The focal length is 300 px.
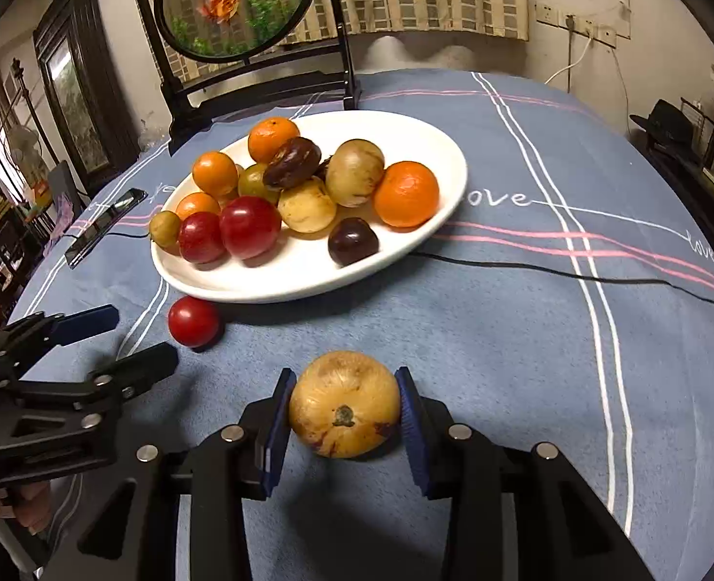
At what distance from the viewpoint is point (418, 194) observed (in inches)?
6.56

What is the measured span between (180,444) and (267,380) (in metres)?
0.062

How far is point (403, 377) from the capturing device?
11.0cm

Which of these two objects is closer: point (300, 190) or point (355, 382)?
point (355, 382)

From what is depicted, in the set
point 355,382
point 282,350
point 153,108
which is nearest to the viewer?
point 355,382

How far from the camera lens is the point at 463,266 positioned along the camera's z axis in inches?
6.62

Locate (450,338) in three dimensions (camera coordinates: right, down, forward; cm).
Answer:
(4.6, 2.4, 14.1)

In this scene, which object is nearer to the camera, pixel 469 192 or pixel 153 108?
pixel 469 192

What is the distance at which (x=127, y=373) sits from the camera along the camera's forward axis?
0.100m

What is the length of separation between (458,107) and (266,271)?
1.079 ft

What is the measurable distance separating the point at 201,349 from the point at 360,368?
0.372 feet

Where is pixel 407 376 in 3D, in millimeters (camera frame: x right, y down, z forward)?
(19, 33, 110)

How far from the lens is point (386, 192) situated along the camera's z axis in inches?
6.80

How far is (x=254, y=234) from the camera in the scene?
6.82 inches

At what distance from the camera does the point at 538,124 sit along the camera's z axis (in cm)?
27.5

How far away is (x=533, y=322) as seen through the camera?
13.7cm

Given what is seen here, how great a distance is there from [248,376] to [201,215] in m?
0.113
